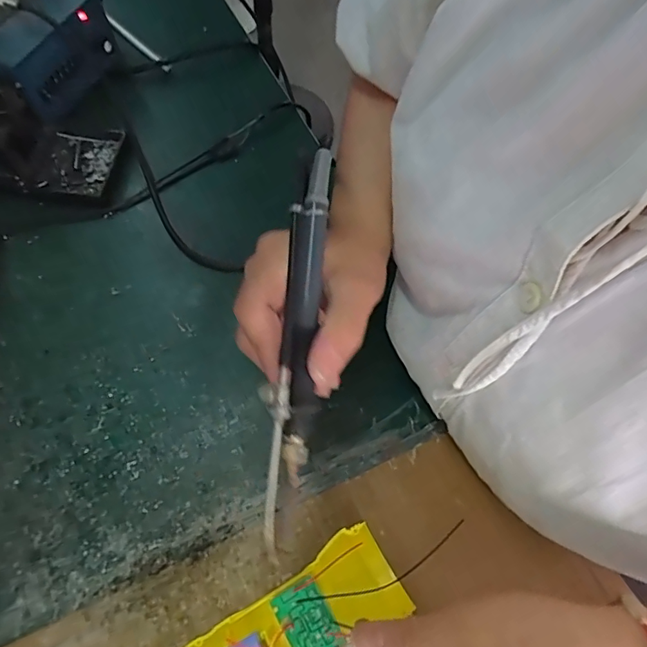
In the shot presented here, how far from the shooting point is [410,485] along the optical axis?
11.81 inches

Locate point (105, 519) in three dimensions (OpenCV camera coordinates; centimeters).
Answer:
(-13.3, 11.9, 28.8)

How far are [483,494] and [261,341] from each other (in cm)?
17.8

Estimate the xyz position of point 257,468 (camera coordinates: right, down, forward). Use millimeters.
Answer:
(-43, 92, 306)

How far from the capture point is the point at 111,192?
0.380 m

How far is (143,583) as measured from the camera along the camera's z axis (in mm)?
269

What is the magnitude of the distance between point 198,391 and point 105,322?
3.47 inches

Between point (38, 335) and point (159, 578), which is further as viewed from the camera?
point (38, 335)

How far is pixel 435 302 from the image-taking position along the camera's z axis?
27.6cm

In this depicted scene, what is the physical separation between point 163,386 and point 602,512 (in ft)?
0.851

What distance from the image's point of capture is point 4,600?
0.866 feet

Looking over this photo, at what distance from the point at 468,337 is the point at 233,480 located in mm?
170

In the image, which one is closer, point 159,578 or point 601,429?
point 601,429

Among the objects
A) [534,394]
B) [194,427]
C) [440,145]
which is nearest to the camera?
[534,394]

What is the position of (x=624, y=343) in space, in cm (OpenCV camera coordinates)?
(11.2, 0.7, 18.5)

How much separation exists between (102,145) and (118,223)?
69mm

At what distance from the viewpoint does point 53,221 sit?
0.365 metres

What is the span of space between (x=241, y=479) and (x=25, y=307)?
20.1 centimetres

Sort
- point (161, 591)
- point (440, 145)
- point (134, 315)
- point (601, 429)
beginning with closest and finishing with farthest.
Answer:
point (601, 429) < point (440, 145) < point (161, 591) < point (134, 315)

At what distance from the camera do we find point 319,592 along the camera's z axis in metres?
0.248

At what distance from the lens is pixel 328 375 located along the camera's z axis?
9.04 inches

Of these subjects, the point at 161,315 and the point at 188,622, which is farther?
the point at 161,315

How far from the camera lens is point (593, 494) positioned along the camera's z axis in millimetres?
216
